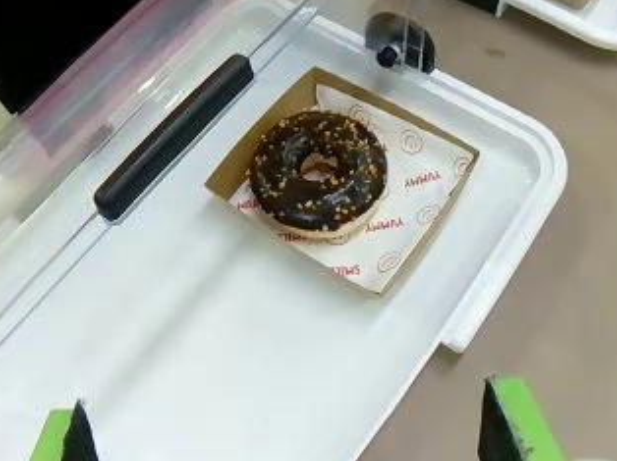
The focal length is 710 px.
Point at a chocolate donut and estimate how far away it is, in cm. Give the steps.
Pixel: (323, 144)
Opposite edges: (250, 174), (386, 174)
Apparent size = 386 - 250 = 136 px
Real size ≈ 9.1 cm
Depth = focal length * real size / apparent size = 710 * 9.1 / 136 = 47.5 cm
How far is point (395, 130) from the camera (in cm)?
50.0
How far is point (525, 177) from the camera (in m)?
0.478
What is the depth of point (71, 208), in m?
0.294
